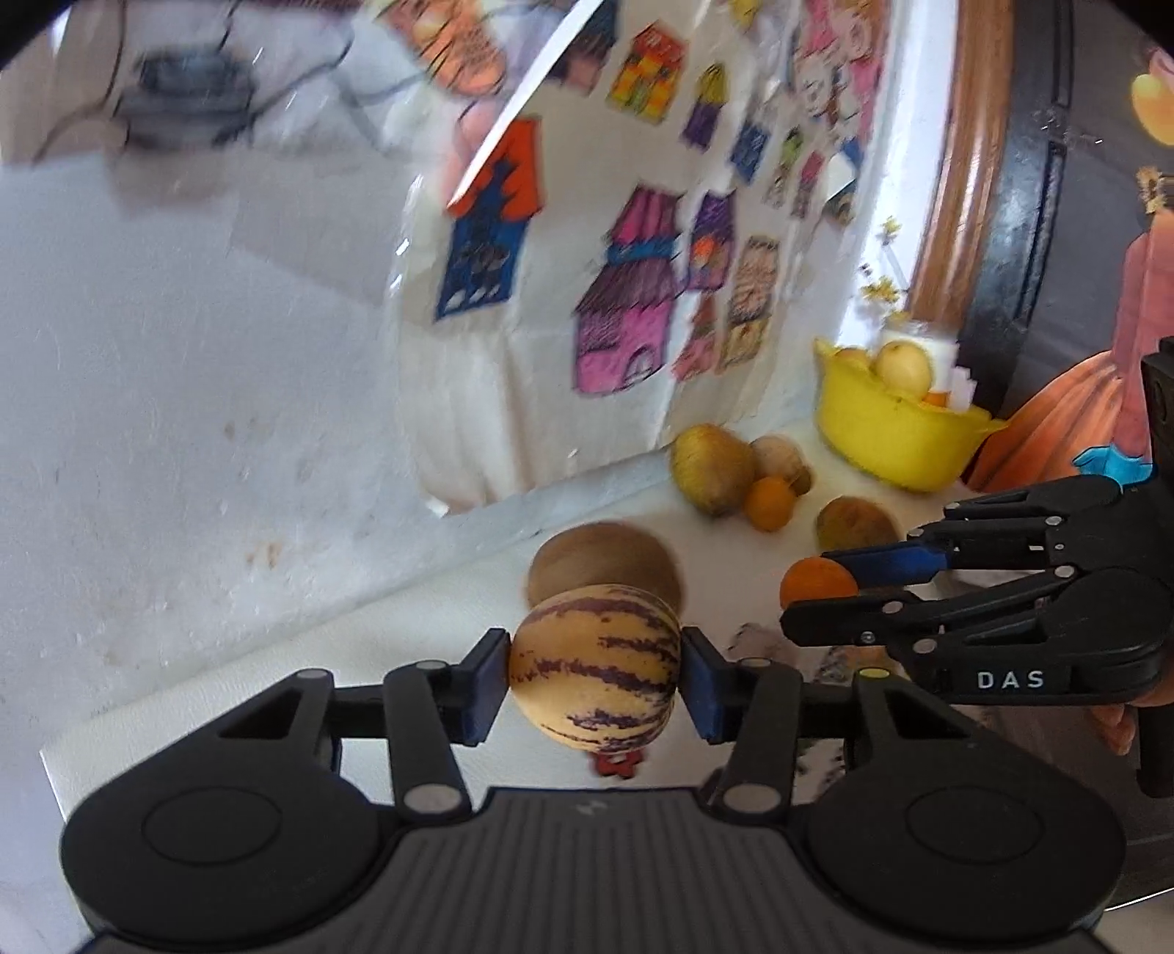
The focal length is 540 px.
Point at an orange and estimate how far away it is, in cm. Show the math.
Position in the image: (768, 505)
Endpoints: (758, 529), (782, 477)
Size in pixels = sqrt((782 - 758)**2 + (529 - 477)**2) = 57 px
True size ~ 3.8 cm
Distance from the camera = focal length * true size / size in pixels = 540 * 3.8 / 57 = 36.0 cm
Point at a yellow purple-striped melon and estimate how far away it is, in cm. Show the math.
Position in the image: (593, 654)
Endpoints: (509, 669), (679, 669)
Size in pixels = 679 - 509 = 170 px
True size ~ 4.1 cm
Distance from the camera = focal length * true size / size in pixels = 540 * 4.1 / 170 = 13.0 cm
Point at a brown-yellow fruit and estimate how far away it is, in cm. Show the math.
Position in the image: (711, 465)
Endpoints: (672, 444), (748, 492)
Size in pixels = sqrt((748 - 672)**2 + (492 - 444)**2) = 90 px
True size ~ 5.7 cm
Distance from the camera = focal length * true size / size in pixels = 540 * 5.7 / 90 = 34.2 cm
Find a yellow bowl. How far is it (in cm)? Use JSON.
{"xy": [915, 445], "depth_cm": 42.6}
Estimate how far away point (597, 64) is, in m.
0.160
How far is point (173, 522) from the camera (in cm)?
13.7
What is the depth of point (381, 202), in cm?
14.6
